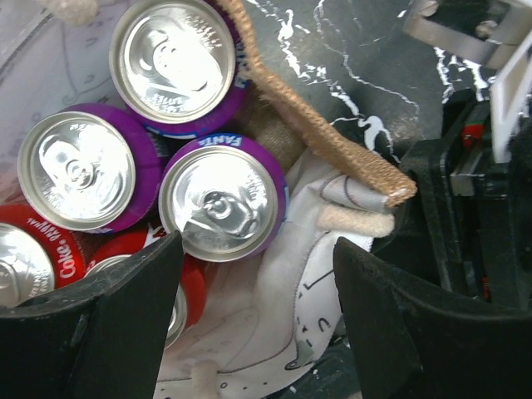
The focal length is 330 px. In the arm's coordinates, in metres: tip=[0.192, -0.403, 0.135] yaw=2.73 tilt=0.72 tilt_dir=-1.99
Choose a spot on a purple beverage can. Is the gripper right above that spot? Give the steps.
Purple beverage can: pixel (224, 191)
Going straight down, the gripper lands at: (256, 241)
Offset right in the picture: about -0.014 m
Offset up in the picture: about 0.023 m
Picture right, in the arm's axes = (cos(yaw), sin(yaw)) = (cos(2.73), sin(2.73)) = (-0.916, 0.400)
Picture up, in the arm's axes = (-sin(yaw), cos(yaw)) = (-0.400, -0.916)
Move = offset right * picture right + offset up * picture up = -0.014 * (-0.916, 0.400) + 0.023 * (-0.400, -0.916) = (0.004, -0.027) m
Goal = tip + move = (0.192, -0.403) + (0.004, -0.027) = (0.196, -0.430) m
Length of the move = sqrt(0.004^2 + (-0.027)^2) = 0.027 m
Lined up (within 0.02 m)? 0.027 >= 0.02, so no
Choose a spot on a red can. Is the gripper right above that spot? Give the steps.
Red can: pixel (61, 244)
Going straight down, the gripper lands at: (256, 241)
Offset right in the picture: about -0.096 m
Offset up in the picture: about -0.005 m
Picture right, in the arm's axes = (cos(yaw), sin(yaw)) = (cos(2.73), sin(2.73)) = (-0.916, 0.400)
Picture up, in the arm's axes = (-sin(yaw), cos(yaw)) = (-0.400, -0.916)
Move = offset right * picture right + offset up * picture up = -0.096 * (-0.916, 0.400) + (-0.005) * (-0.400, -0.916) = (0.090, -0.034) m
Goal = tip + move = (0.192, -0.403) + (0.090, -0.034) = (0.282, -0.437) m
Length of the move = sqrt(0.090^2 + (-0.034)^2) = 0.096 m
Lined up (within 0.02 m)? 0.096 >= 0.02, so no
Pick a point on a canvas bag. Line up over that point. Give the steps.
Canvas bag: pixel (54, 66)
Going straight down, the gripper lands at: (256, 241)
Offset right in the picture: about -0.091 m
Offset up in the picture: about 0.078 m
Picture right, in the arm's axes = (cos(yaw), sin(yaw)) = (cos(2.73), sin(2.73)) = (-0.916, 0.400)
Picture up, in the arm's axes = (-sin(yaw), cos(yaw)) = (-0.400, -0.916)
Move = offset right * picture right + offset up * picture up = -0.091 * (-0.916, 0.400) + 0.078 * (-0.400, -0.916) = (0.052, -0.108) m
Goal = tip + move = (0.192, -0.403) + (0.052, -0.108) = (0.244, -0.511) m
Length of the move = sqrt(0.052^2 + (-0.108)^2) = 0.120 m
Already lined up (within 0.02 m)? 0.120 >= 0.02, so no
